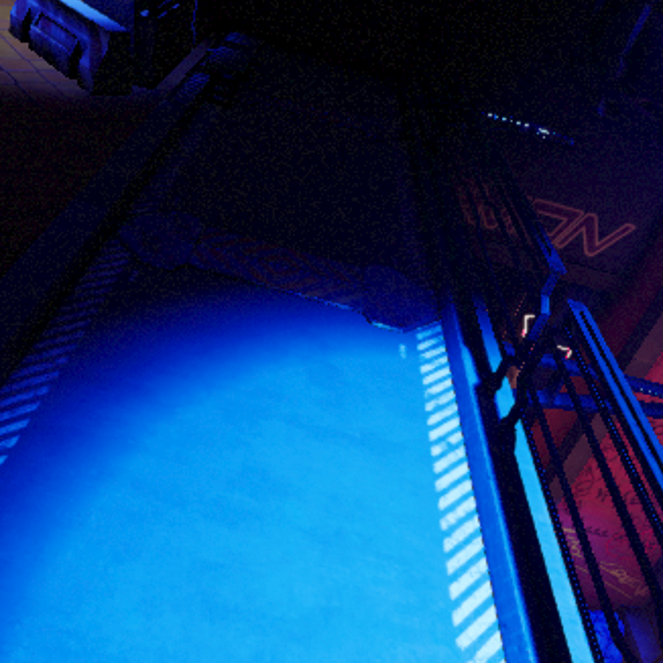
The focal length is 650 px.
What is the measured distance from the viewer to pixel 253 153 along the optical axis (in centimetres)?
824

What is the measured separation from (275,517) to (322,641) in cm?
73

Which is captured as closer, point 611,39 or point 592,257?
point 611,39

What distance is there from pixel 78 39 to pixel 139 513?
22.4 ft

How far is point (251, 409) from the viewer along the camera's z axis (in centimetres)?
474

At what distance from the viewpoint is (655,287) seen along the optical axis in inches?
594

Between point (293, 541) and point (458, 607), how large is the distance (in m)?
0.99

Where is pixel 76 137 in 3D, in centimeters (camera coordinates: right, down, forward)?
(-292, -222, 697)

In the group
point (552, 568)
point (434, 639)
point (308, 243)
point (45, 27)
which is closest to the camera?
point (434, 639)

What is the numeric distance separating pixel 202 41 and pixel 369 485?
9.76 metres

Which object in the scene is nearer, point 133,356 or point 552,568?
point 552,568

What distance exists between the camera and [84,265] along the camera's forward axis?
540cm

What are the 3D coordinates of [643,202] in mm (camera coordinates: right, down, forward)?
(7100, -3067, 15148)

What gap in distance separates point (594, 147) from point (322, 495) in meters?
12.8

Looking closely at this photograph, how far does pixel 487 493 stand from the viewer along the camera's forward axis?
4678 mm

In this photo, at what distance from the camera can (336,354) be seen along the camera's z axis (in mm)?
5504

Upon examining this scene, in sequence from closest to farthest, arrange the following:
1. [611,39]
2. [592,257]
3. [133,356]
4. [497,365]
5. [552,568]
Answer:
[552,568] < [133,356] < [497,365] < [611,39] < [592,257]

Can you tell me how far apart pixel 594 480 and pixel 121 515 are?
1604 centimetres

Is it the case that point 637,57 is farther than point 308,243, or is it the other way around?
point 637,57

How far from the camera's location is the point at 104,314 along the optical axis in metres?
5.04

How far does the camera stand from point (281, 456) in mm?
4507

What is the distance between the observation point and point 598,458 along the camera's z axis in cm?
381

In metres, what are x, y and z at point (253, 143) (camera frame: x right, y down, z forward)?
(-1.08, -2.59, 8.51)
